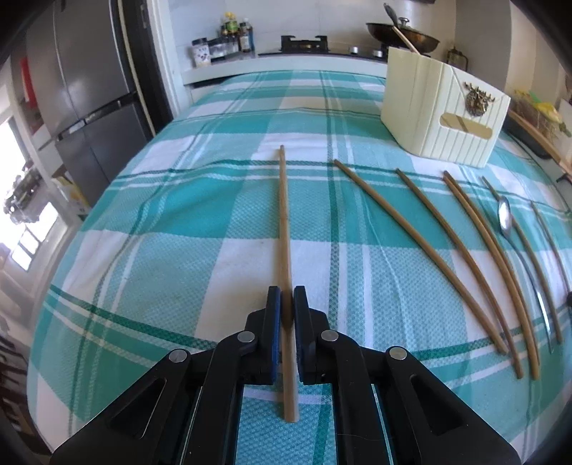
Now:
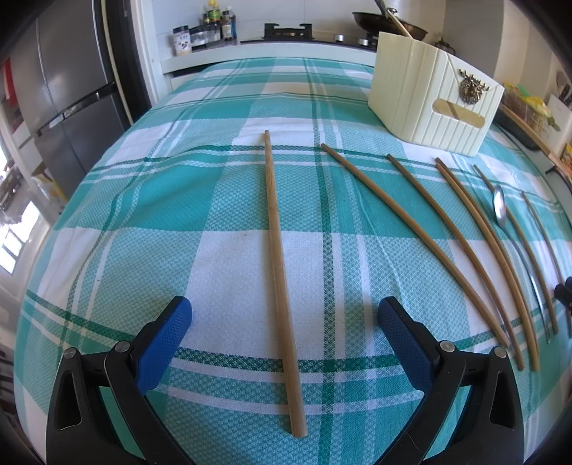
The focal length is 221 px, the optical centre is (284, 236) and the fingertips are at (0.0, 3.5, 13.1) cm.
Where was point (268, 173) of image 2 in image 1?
[281, 185]
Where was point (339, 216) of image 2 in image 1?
[346, 227]
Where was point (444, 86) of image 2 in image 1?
[451, 100]
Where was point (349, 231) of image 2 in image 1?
[355, 241]
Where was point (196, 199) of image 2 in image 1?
[218, 209]
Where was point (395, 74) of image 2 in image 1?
[404, 90]
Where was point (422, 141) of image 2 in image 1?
[431, 154]
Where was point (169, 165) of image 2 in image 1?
[193, 176]
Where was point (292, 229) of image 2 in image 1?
[304, 239]
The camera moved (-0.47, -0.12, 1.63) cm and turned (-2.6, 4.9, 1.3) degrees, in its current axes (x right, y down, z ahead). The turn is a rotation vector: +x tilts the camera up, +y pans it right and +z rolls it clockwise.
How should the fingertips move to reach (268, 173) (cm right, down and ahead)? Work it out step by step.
Match in image 1: (281, 185)
Lens distortion: small
With the camera's turn undone = (281, 185) rotated by (2.6, -4.9, -1.3) degrees = (261, 174)
Shift in x = 261 − 268 = -7 px, too small to triangulate
Estimated depth ≈ 16.7 cm
Right of the camera ≈ -1.2 cm
Down from the camera ≈ -5.0 cm
Offset = (right, down, depth) − fingertips = (-1.2, -5.0, 16.7) − (0.0, 3.5, 13.1) = (-1.2, -8.5, 3.6) cm
Between the fingers? no
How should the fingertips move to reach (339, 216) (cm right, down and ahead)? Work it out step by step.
Match in image 1: (346, 227)
Lens distortion: too large to triangulate
Estimated depth ≈ 14.4 cm
Right of the camera ≈ 3.7 cm
Down from the camera ≈ -1.4 cm
Offset = (right, down, depth) − fingertips = (3.7, -1.4, 14.4) − (0.0, 3.5, 13.1) = (3.7, -4.9, 1.3) cm
Between the fingers? no
